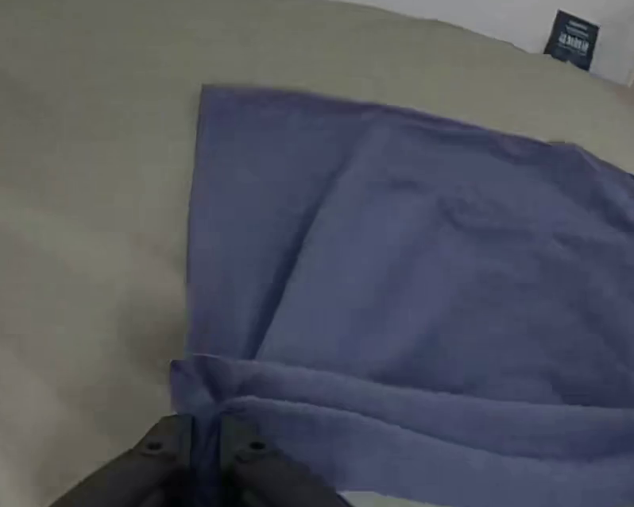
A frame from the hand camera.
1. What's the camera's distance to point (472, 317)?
Roughly 28.2 centimetres.
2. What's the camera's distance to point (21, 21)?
Roughly 52.2 centimetres.
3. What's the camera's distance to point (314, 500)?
Roughly 7.7 centimetres.
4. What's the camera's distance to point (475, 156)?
Roughly 40.6 centimetres.
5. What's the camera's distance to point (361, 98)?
Roughly 51.2 centimetres.
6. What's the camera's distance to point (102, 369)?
Roughly 21.7 centimetres.
